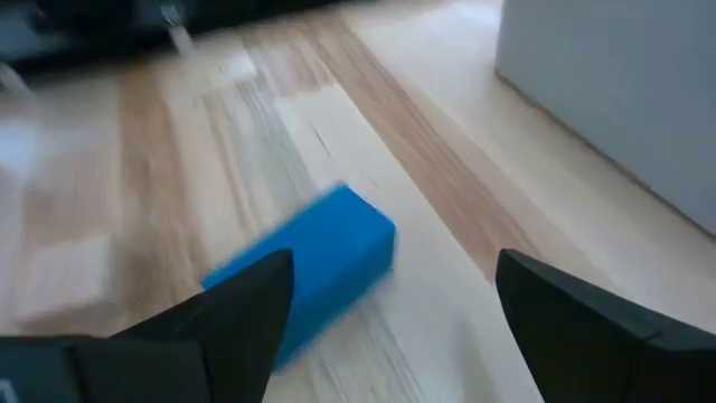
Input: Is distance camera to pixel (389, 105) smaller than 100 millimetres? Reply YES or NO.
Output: NO
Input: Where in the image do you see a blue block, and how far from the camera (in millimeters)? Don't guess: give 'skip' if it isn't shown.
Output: (324, 263), 111 millimetres
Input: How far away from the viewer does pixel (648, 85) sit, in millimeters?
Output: 151 millimetres
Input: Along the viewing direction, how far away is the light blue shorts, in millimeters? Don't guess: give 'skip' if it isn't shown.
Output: skip
